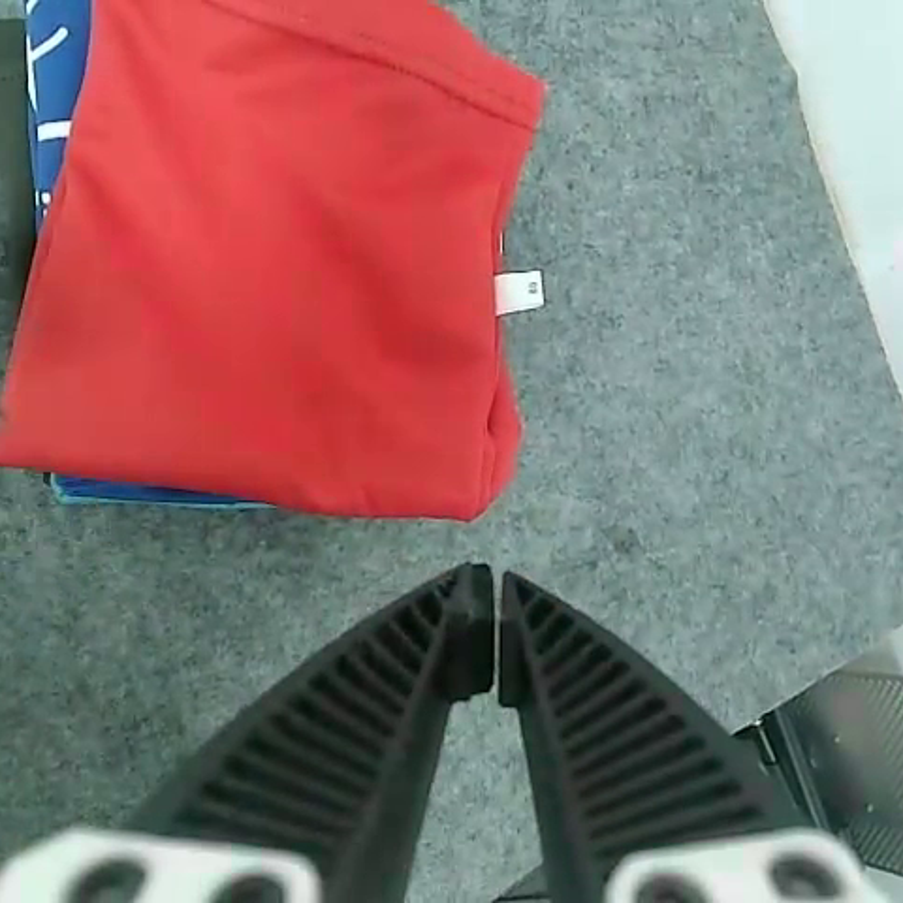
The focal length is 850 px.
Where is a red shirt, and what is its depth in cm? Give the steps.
Position in the image: (268, 247)
Edge pixels: (37, 233), (500, 266)
Apparent span = √((500 - 37)² + (266 - 233)²) = 464 px
Physical span ≈ 13.9 cm
Distance = focal length · physical span / apparent span = 850 · 13.9 / 464 = 25.5 cm
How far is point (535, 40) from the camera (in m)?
0.40
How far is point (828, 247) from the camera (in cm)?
47.1
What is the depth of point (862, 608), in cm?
44.6
